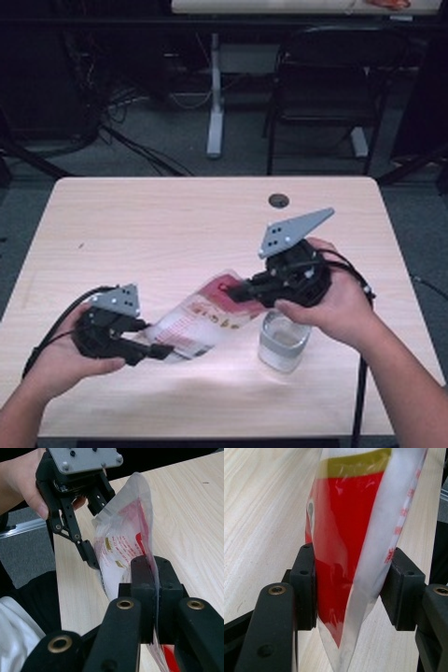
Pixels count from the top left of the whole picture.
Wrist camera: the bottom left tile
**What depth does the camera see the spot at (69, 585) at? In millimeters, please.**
~375 mm

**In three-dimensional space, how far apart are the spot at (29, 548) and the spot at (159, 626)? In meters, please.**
~1.323 m

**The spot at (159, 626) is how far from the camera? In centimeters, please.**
~7.9 cm

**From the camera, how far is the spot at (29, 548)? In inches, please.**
~50.9 in

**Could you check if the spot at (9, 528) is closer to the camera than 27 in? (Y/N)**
N

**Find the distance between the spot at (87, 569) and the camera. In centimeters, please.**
~38.8 cm

